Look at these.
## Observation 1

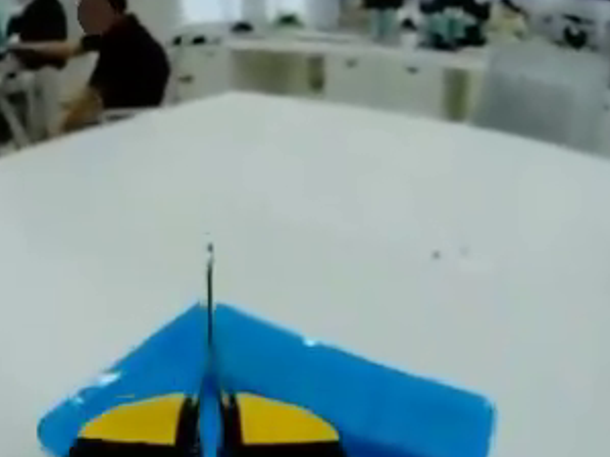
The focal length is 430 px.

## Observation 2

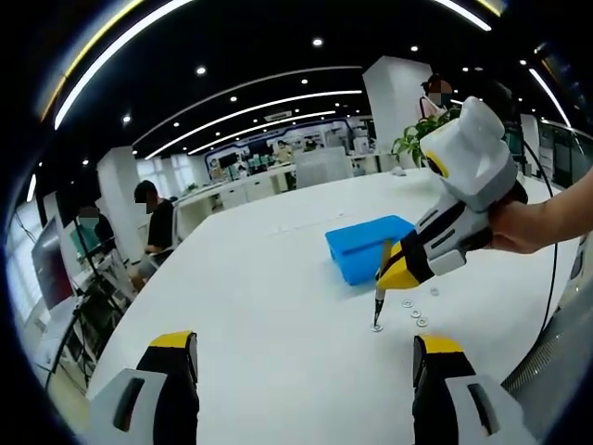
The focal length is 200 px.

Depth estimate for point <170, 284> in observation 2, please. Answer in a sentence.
Measured from the camera, point <170, 284> in observation 2 is 45.5 cm away.
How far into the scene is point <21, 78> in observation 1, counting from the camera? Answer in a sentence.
From where the picture was taken, point <21, 78> in observation 1 is about 170.5 cm away.
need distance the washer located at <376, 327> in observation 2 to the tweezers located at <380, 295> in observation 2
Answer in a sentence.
The direct distance between the washer located at <376, 327> in observation 2 and the tweezers located at <380, 295> in observation 2 works out to 6.0 cm.
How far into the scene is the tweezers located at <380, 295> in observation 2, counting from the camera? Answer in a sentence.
The estimated depth of the tweezers located at <380, 295> in observation 2 from the camera is 21.0 cm.
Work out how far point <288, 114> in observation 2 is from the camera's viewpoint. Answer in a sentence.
Seen from the camera, point <288, 114> in observation 2 lies at a depth of 452.0 cm.
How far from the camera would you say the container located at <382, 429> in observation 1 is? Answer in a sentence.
The range from the camera to the container located at <382, 429> in observation 1 is 20.8 cm.
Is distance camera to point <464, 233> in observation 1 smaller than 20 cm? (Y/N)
N
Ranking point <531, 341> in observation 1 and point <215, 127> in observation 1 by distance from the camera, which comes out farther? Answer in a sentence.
Of point <531, 341> in observation 1 and point <215, 127> in observation 1, the one sitting further away is point <215, 127> in observation 1.
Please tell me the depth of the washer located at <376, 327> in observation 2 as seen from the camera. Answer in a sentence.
The photo places the washer located at <376, 327> in observation 2 at a depth of 23.4 cm.
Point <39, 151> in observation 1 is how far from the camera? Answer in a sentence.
The distance between the lens and point <39, 151> in observation 1 is 64.0 cm.
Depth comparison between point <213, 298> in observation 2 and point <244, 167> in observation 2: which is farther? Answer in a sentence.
Comparing how far point <213, 298> in observation 2 and point <244, 167> in observation 2 are from the camera, the farther is point <244, 167> in observation 2.
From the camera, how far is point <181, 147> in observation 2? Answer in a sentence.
Looking through the camera, point <181, 147> in observation 2 is about 449.9 cm away.
